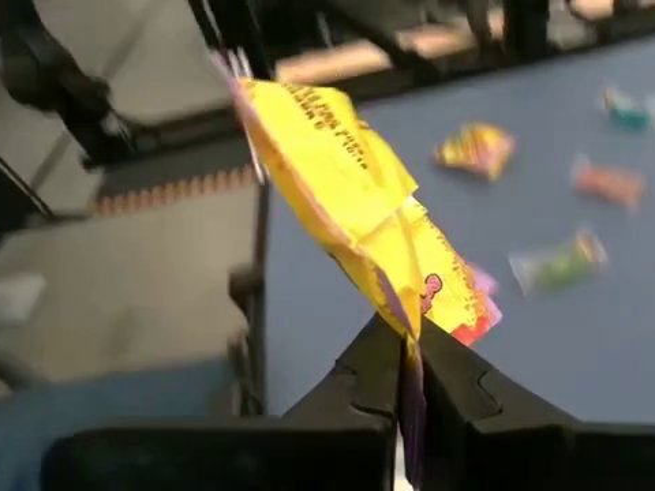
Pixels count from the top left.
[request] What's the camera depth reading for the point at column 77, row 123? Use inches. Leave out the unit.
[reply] 23.7
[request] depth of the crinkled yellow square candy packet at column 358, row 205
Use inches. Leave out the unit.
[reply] 3.7
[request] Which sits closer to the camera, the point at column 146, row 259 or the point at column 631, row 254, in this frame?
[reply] point at column 631, row 254
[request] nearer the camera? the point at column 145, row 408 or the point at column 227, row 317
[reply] point at column 145, row 408
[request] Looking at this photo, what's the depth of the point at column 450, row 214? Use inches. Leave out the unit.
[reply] 16.7
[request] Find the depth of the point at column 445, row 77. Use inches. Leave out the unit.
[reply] 22.5
